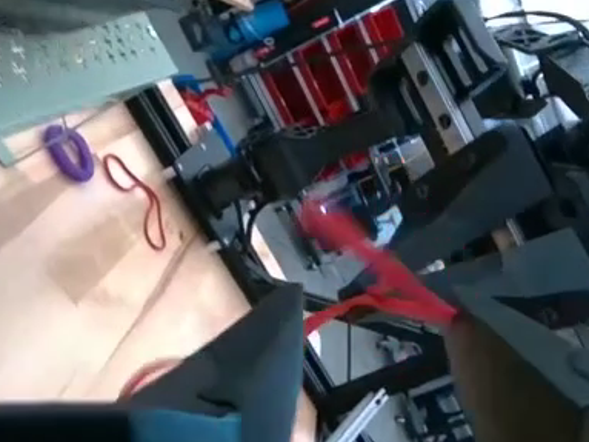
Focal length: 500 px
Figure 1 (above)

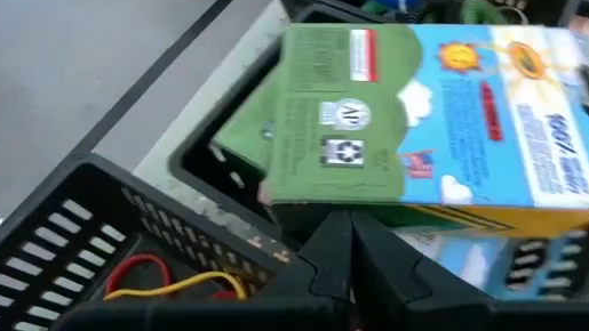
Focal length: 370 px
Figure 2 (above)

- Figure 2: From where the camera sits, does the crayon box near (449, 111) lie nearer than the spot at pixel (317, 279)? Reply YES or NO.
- NO
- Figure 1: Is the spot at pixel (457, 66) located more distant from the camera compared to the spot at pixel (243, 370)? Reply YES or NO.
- YES
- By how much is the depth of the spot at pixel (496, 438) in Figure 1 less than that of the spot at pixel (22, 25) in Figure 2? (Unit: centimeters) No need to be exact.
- 180 cm
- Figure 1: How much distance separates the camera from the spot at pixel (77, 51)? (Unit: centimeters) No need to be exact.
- ~24 cm
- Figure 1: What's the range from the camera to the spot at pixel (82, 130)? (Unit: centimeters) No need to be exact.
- ~50 cm
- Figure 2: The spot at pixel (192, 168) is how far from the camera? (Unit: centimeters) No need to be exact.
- ~15 cm
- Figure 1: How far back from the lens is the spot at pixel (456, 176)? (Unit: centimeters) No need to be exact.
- ~18 cm
